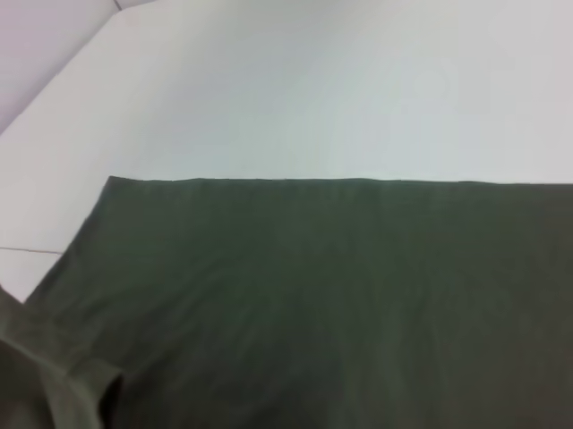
**Which one is more in the foreground, the spot at [208, 61] or the spot at [56, 33]?
(A) the spot at [208, 61]
(B) the spot at [56, 33]**
(A) the spot at [208, 61]

**Which one is more in the foreground, the spot at [157, 210] or the spot at [450, 263]?
(A) the spot at [450, 263]
(B) the spot at [157, 210]**
(A) the spot at [450, 263]

**Which one is more in the foreground, the spot at [495, 291] or the spot at [53, 97]?
(A) the spot at [53, 97]
(B) the spot at [495, 291]**
(B) the spot at [495, 291]

